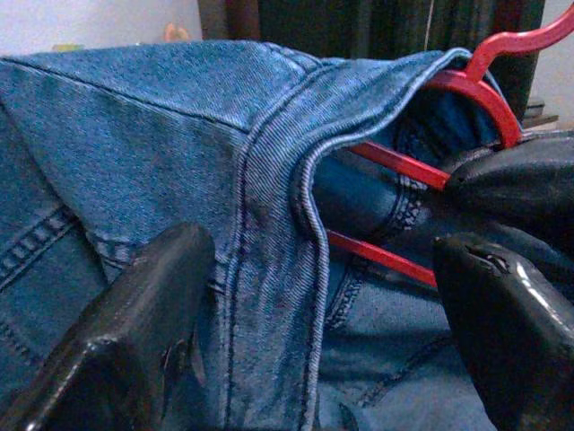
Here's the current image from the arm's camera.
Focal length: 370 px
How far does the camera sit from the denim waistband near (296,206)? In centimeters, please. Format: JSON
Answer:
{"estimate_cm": 9.2}
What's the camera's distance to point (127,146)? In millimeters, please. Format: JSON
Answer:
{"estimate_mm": 114}
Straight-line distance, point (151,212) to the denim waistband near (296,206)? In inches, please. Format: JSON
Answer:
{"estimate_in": 2.0}
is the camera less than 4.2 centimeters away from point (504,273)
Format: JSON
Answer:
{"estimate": false}
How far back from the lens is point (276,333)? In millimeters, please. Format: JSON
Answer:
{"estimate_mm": 102}
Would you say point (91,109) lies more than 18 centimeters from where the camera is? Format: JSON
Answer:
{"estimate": false}
